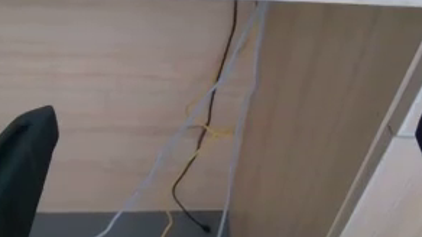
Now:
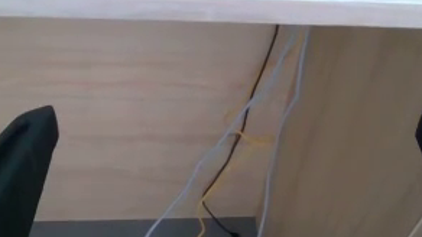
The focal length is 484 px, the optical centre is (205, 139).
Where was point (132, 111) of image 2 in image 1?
[97, 103]
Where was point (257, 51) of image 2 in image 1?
[218, 43]
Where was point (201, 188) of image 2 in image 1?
[170, 181]
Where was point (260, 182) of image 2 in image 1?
[229, 175]
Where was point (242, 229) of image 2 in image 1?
[212, 222]
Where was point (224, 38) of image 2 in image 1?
[184, 30]
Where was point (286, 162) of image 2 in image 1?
[249, 154]
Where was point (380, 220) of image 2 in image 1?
[317, 204]
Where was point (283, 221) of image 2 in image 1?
[247, 212]
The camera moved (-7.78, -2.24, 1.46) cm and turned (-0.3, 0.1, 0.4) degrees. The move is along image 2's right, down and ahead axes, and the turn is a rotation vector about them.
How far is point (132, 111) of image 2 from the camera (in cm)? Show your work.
Match in image 1: (97, 103)
Lens distortion: small
Without the rotation = (97, 103) rotated by (0.3, -0.1, -0.4) degrees = (96, 101)
Shift in x = 96 − 132 = -36 px
Pixels from centre = 96 − 205 = -109 px
Depth = (focal length × move right − pixels from centre × move ahead) ÷ shift = (484 × (-7.78) − (-109) × 1.46) ÷ (-36) = (-3765.52 − (-159.14)) ÷ (-36) = -3606.38 ÷ (-36) = 100.2 cm
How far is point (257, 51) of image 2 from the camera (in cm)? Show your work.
Match in image 1: (218, 43)
Lens distortion: small
Without the rotation = (218, 43) rotated by (0.3, -0.1, -0.4) degrees = (216, 40)
Shift in x = 216 − 257 = -41 px
Pixels from centre = 216 − 205 = 11 px
Depth = (focal length × move right − pixels from centre × move ahead) ÷ shift = (484 × (-7.78) − 11 × 1.46) ÷ (-41) = (-3765.52 − 16.06) ÷ (-41) = -3781.58 ÷ (-41) = 92.2 cm
